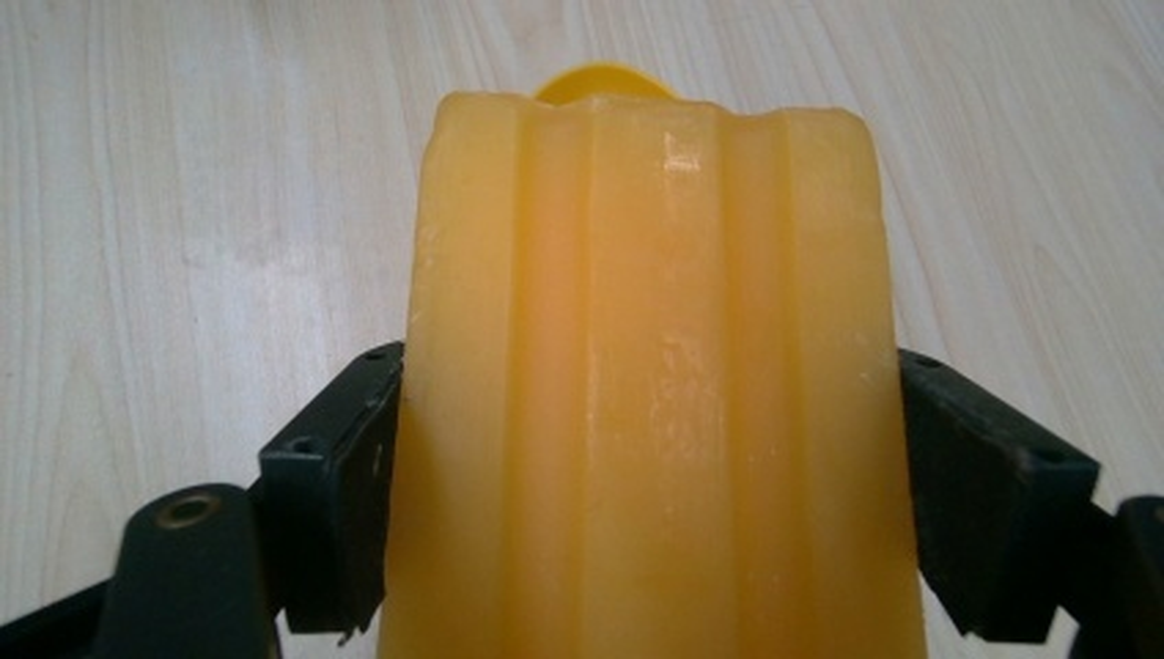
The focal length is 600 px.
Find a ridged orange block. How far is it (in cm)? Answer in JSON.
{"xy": [652, 487], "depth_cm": 7.6}
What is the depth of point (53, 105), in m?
0.217
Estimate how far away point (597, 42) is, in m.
0.244
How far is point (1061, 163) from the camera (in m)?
0.250
